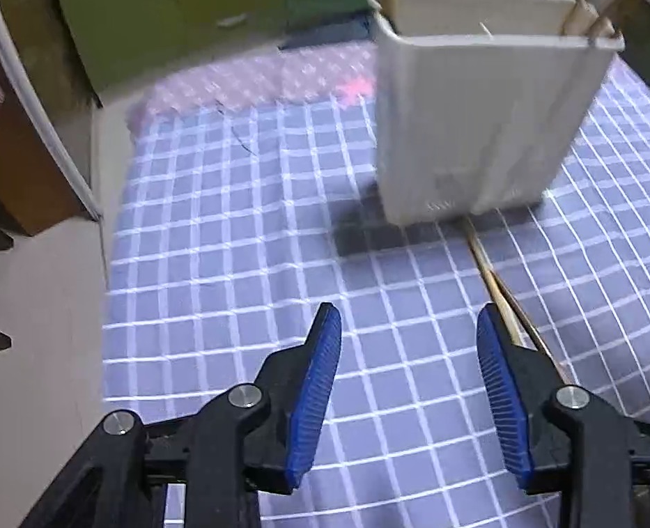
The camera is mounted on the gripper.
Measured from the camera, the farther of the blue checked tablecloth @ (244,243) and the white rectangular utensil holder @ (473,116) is the blue checked tablecloth.
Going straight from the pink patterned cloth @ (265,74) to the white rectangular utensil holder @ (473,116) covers 11.1 inches.
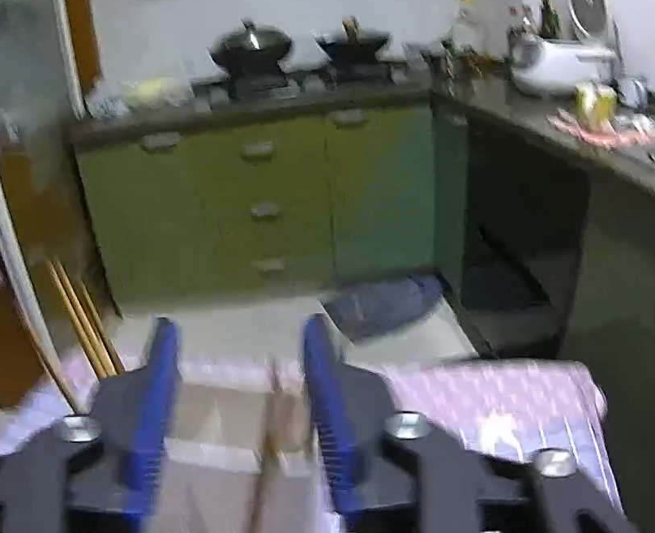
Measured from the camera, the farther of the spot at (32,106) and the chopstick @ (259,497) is the spot at (32,106).
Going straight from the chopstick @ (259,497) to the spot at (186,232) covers 63.5 inches.
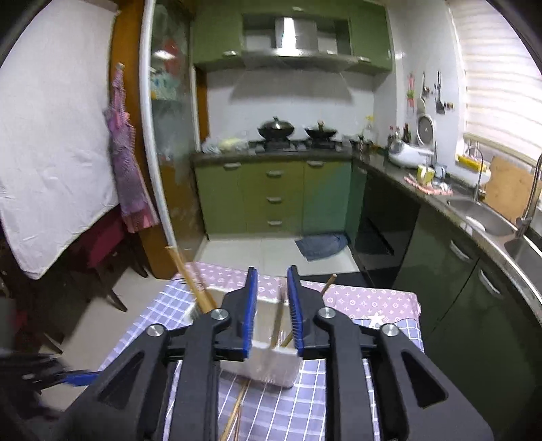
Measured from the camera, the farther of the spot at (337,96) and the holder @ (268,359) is the spot at (337,96).
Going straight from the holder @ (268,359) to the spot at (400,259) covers 40.1 inches.
